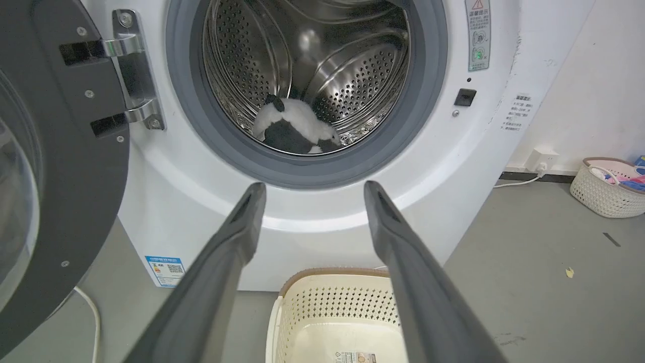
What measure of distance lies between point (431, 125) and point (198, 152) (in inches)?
13.14

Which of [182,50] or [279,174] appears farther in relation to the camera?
[279,174]

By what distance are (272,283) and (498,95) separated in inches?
20.09

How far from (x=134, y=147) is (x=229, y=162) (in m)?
0.125

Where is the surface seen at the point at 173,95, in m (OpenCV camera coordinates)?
(-0.184, -0.102, 0.311)

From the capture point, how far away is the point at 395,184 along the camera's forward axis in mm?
394

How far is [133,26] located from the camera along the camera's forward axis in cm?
26.1

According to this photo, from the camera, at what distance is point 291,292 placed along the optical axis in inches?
17.18

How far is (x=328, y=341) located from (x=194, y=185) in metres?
0.398

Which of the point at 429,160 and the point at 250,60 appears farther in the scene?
the point at 250,60

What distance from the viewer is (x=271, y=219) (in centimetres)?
42.7

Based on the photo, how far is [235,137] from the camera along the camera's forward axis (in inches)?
15.68

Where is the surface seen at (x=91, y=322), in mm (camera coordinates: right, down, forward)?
(-464, 304, 481)

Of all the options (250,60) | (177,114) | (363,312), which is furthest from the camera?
(250,60)

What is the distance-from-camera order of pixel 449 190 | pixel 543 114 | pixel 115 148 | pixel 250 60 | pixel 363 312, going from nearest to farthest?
pixel 115 148 → pixel 449 190 → pixel 363 312 → pixel 250 60 → pixel 543 114

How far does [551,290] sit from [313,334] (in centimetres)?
65.5

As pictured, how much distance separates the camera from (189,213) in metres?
0.400

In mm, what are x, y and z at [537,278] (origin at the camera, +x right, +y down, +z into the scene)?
(615, 289, 655)

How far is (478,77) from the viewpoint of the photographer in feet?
0.984

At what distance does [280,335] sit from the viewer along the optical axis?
39.4 centimetres

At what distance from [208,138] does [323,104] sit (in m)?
0.433

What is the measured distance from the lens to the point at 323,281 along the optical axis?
46.6cm

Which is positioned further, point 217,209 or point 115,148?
point 217,209
